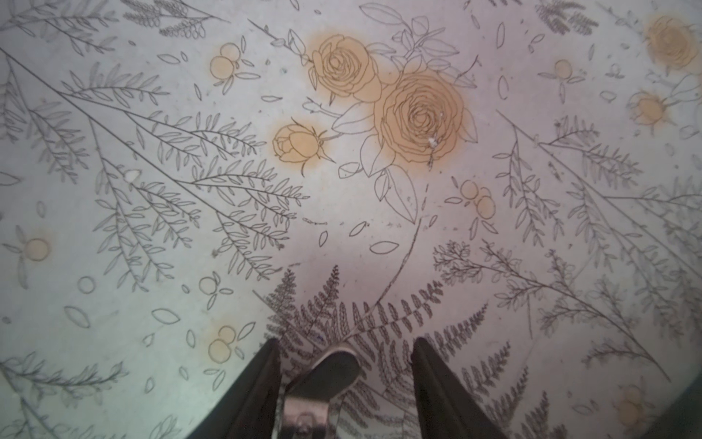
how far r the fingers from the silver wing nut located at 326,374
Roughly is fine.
approximately 1 centimeter
